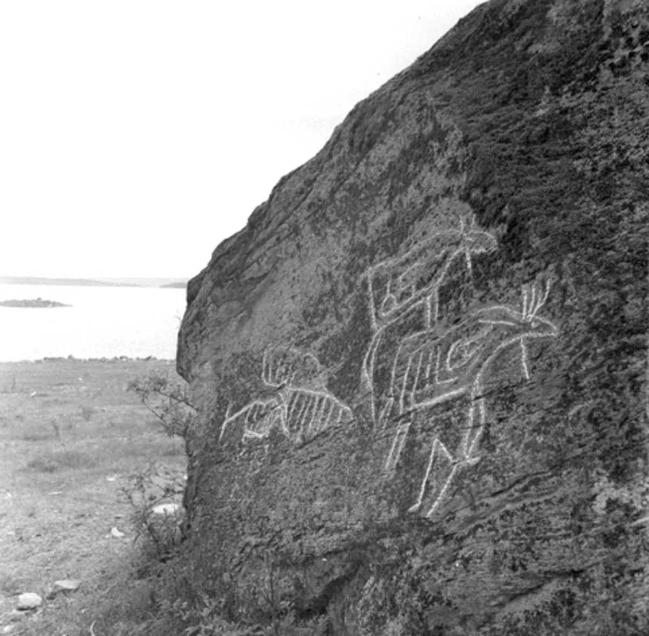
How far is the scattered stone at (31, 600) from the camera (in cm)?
525.8
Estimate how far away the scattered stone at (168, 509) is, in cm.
669.1
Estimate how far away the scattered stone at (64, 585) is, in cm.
551.6
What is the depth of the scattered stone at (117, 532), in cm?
678.5
